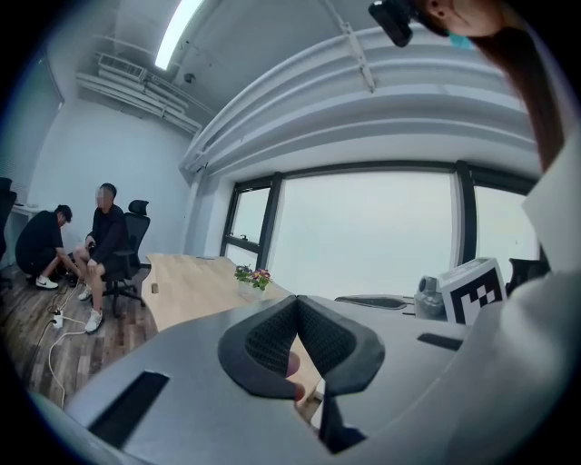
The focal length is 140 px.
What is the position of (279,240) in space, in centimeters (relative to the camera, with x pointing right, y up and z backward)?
(-15.1, -9.4, -143.7)

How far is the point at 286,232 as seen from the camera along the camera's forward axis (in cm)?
140.0

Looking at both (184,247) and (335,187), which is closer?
(335,187)

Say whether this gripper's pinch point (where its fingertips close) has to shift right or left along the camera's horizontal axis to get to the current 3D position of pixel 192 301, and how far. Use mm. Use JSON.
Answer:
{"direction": "left", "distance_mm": 430}

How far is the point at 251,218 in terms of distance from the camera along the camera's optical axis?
5.702 feet

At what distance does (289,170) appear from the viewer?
1386mm

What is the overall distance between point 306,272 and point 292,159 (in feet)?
3.37

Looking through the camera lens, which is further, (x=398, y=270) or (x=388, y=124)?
(x=398, y=270)

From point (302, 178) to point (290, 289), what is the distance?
1132mm

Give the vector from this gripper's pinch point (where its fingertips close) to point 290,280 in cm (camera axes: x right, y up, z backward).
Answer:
(-3.2, -42.1, -117.5)

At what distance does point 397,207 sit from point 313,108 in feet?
3.13

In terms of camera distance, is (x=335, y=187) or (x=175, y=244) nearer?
(x=335, y=187)

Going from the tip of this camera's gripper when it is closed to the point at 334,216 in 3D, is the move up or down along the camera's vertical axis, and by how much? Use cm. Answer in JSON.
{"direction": "up", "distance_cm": 17.8}

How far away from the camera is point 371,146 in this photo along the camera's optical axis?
78.1cm

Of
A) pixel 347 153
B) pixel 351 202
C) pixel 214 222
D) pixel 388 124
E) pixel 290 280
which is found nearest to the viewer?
pixel 388 124

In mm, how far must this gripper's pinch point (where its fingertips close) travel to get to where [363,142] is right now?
1024

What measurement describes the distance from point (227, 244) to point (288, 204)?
1150 millimetres

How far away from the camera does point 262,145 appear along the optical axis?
4.277 ft

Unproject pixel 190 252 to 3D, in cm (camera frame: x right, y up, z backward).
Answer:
(-177.9, -35.8, -202.9)

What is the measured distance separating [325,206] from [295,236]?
0.40 meters

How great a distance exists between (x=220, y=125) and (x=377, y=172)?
1.47 metres

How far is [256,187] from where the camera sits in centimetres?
168.7

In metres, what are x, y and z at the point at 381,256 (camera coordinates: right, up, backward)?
(0.635, -0.182, -0.882)

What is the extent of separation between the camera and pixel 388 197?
907 millimetres

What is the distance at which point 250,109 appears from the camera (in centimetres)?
97.2

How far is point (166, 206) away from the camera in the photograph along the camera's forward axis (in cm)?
190.2

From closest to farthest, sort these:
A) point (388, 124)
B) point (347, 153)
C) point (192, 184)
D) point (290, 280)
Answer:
point (388, 124)
point (347, 153)
point (290, 280)
point (192, 184)
